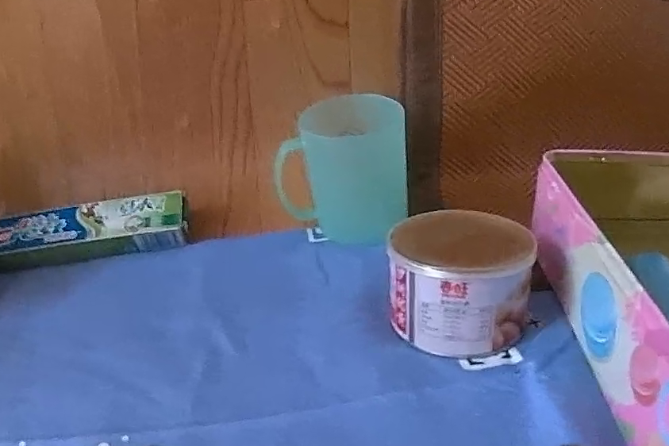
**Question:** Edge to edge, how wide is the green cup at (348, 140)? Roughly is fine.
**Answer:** around 10 cm

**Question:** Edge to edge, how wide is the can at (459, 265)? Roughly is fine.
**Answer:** around 8 cm

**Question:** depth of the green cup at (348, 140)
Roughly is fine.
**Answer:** around 42 cm

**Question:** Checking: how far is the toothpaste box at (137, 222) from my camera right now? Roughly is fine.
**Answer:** around 46 cm

